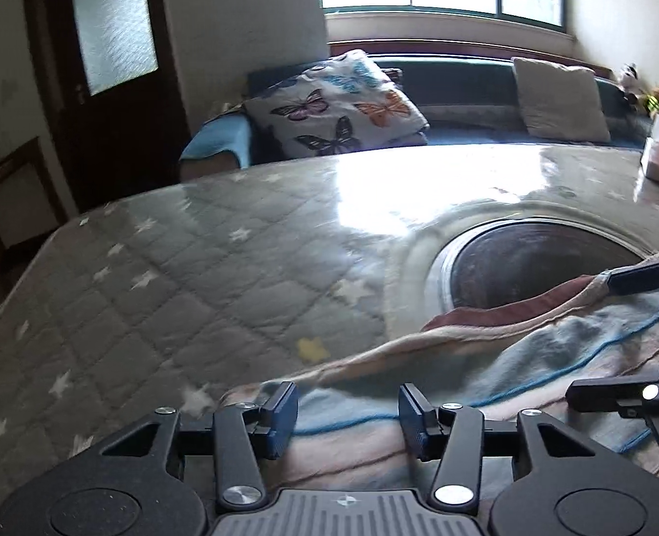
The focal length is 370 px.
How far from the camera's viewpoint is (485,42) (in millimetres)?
2068

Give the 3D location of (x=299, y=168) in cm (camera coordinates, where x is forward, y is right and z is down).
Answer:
(46.0, -3.9, -13.0)

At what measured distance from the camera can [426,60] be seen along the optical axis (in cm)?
152.5

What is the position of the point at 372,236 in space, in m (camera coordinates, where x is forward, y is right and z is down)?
(0.309, 0.036, -0.027)

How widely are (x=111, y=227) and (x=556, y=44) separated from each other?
10.365ft

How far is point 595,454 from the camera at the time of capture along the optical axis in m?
0.057

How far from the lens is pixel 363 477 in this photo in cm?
14.3

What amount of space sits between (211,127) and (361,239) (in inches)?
46.52

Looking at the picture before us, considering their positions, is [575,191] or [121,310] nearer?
[121,310]

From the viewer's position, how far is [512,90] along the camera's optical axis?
62.56 inches

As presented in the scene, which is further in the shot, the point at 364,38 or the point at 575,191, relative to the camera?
the point at 364,38

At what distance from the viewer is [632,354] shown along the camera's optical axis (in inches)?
6.77

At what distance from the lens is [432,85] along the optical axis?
5.191ft

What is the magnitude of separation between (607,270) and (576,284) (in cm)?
3.3

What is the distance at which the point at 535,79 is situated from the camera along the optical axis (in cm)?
150.2

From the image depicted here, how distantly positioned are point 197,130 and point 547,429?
196.9cm

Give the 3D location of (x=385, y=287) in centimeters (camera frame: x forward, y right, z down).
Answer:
(25.5, 3.9, 1.3)

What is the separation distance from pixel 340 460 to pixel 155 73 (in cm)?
210.5

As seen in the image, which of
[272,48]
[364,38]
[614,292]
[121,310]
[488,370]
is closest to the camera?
[488,370]

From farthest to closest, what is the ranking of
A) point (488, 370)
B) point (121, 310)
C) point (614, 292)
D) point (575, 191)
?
point (575, 191) > point (121, 310) > point (614, 292) > point (488, 370)

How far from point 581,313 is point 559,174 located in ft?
0.896

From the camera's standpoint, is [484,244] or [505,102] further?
[505,102]

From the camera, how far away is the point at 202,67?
1555 millimetres
